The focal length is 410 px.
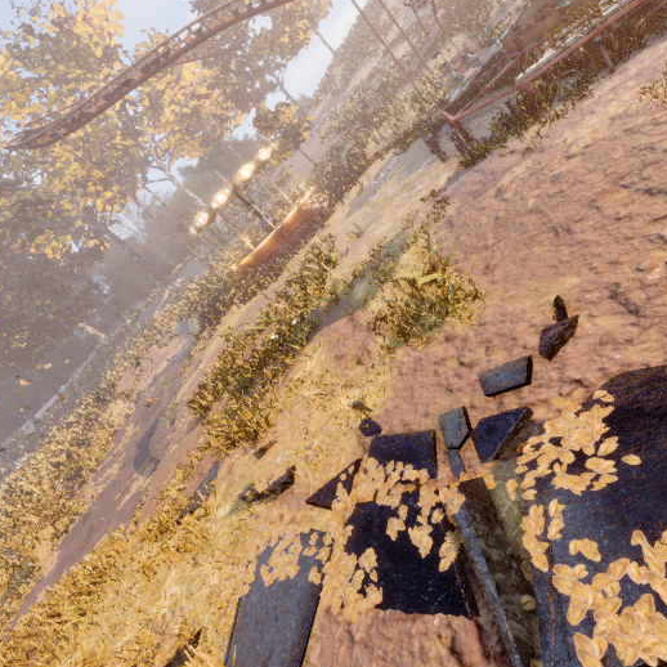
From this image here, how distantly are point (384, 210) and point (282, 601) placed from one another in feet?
41.1

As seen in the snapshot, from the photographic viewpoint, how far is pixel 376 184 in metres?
19.1

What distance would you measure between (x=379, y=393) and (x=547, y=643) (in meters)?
4.31

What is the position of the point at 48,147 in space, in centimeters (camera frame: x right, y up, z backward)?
(-3374, 2207, -4902)

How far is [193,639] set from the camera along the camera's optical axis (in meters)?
5.57

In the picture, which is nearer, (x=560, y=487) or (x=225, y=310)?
(x=560, y=487)

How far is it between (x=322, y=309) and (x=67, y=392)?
68.1 metres

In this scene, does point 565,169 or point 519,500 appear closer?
point 519,500

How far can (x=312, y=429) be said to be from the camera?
687 cm

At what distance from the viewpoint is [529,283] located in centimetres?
577

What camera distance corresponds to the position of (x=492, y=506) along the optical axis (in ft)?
12.2

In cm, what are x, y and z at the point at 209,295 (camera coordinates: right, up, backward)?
(-1036, 320, -3456)

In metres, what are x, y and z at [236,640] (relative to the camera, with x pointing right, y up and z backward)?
(-1.19, -3.76, -5.15)

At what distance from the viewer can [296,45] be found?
4985 cm

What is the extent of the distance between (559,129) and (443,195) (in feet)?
9.56

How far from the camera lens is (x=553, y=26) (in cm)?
1064

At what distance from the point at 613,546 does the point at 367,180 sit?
21.3 metres

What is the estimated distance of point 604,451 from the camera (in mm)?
3296

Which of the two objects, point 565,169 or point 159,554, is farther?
point 159,554

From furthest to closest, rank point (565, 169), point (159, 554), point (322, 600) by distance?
1. point (159, 554)
2. point (565, 169)
3. point (322, 600)

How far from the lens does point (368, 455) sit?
5599mm

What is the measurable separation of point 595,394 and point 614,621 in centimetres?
192

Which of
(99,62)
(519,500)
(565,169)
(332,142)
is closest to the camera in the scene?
(519,500)
